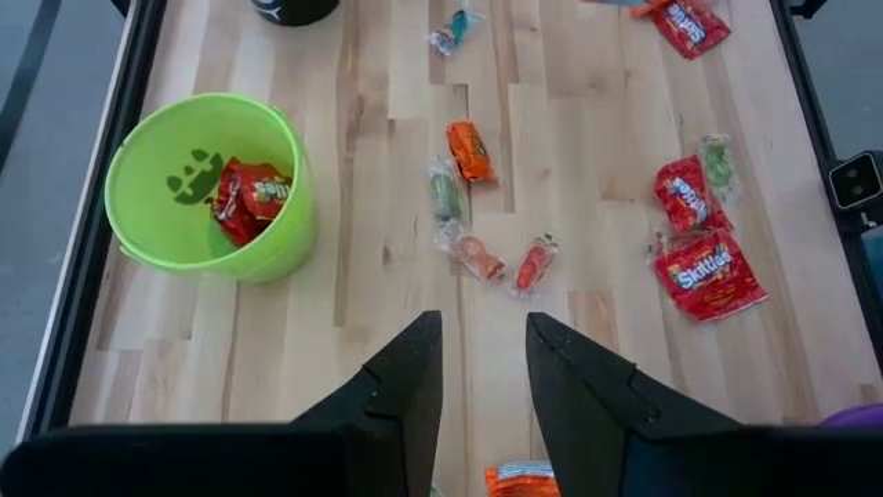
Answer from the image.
Quick one: tapping the red candy packet at (704, 271) to move it nearer the orange packet at (464, 140). left or right side, as seen in the image?
right

Of the two upright gridlines in a rule-of-thirds overlay, which one, left or right, is more distant from the red candy packet at (704, 271)?
left

